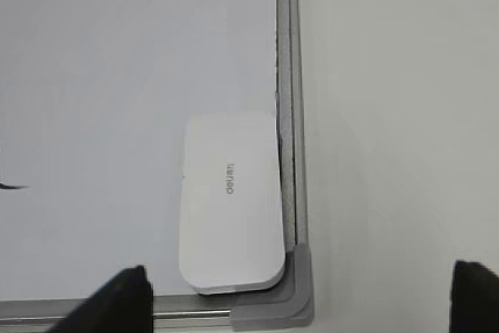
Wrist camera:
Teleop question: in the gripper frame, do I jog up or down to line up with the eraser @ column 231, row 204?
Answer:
Down
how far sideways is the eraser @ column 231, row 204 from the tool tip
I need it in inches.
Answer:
1.3 in to the left
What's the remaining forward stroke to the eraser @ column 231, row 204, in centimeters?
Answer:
Approx. 17.8 cm
